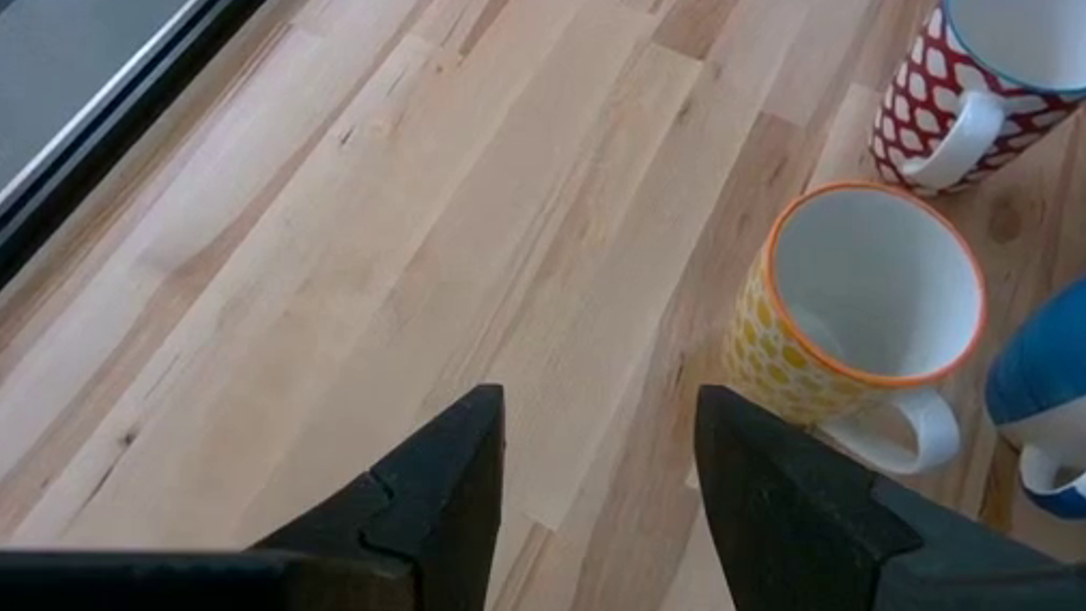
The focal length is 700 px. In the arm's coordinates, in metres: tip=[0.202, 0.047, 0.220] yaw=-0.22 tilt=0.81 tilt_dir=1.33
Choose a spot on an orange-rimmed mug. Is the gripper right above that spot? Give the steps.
Orange-rimmed mug: at (859, 319)
Spot straight below the gripper: (563, 568)
Gap right in the image ~ 0.144 m
Gap up in the image ~ 0.108 m
Image right, in the arm's axes = (cos(yaw), sin(yaw)) = (cos(-0.22), sin(-0.22)) = (0.976, -0.218)
Image up, in the arm's axes = (-sin(yaw), cos(yaw)) = (0.218, 0.976)
Move = gap right * image right + gap up * image up = 0.144 * (0.976, -0.218) + 0.108 * (0.218, 0.976) = (0.164, 0.074) m
Goal = tip + move = (0.202, 0.047) + (0.164, 0.074) = (0.366, 0.121) m
Distance to move = sqrt(0.164**2 + 0.074**2) = 0.180 m
Lined up (within 0.02 m)? 0.180 >= 0.02, so no
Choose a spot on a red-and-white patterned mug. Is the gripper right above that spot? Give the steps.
Red-and-white patterned mug: at (1022, 44)
Spot straight below the gripper: (563, 568)
Gap right in the image ~ 0.226 m
Gap up in the image ~ 0.229 m
Image right, in the arm's axes = (cos(yaw), sin(yaw)) = (cos(-0.22), sin(-0.22)) = (0.976, -0.218)
Image up, in the arm's axes = (-sin(yaw), cos(yaw)) = (0.218, 0.976)
Move = gap right * image right + gap up * image up = 0.226 * (0.976, -0.218) + 0.229 * (0.218, 0.976) = (0.270, 0.174) m
Goal = tip + move = (0.202, 0.047) + (0.270, 0.174) = (0.472, 0.221) m
Distance to move = sqrt(0.270**2 + 0.174**2) = 0.321 m
Lined up (within 0.02 m)? 0.321 >= 0.02, so no
